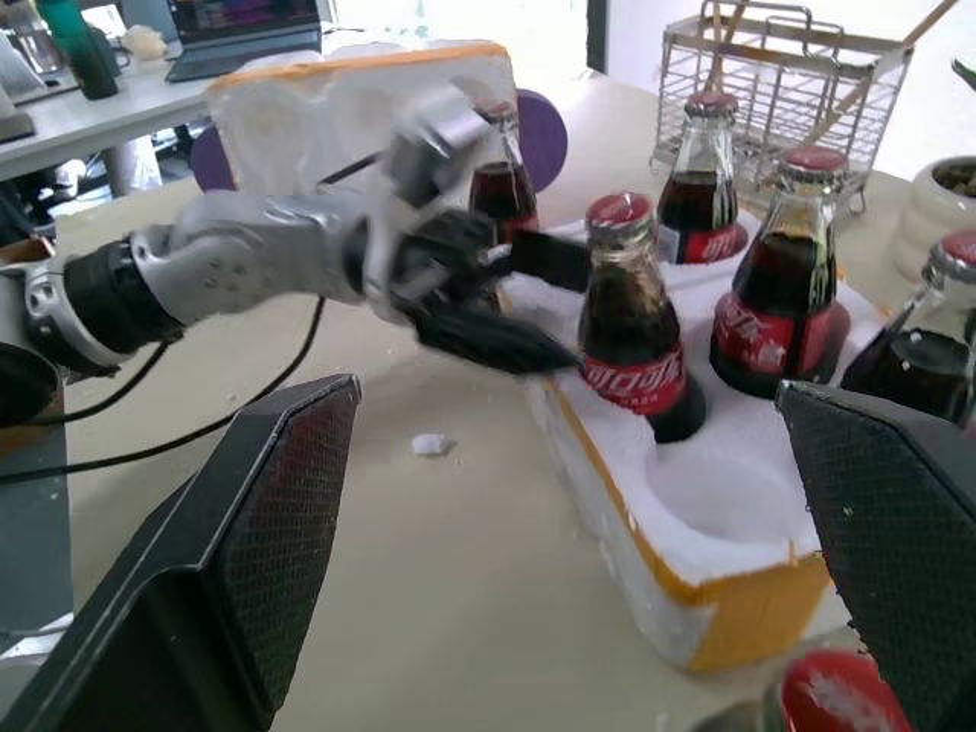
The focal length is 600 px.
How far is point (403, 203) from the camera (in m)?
0.29
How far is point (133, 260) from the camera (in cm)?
30.7
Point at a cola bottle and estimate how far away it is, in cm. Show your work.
Location: (635, 366)
Edges: (580, 335), (674, 309)
Apparent span = sqrt((674 - 580)^2 + (335 - 309)^2) = 98 px
Actual span ≈ 4.5 cm
Distance = focal length * actual span / apparent span = 600 * 4.5 / 98 = 27.6 cm
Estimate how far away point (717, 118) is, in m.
0.33
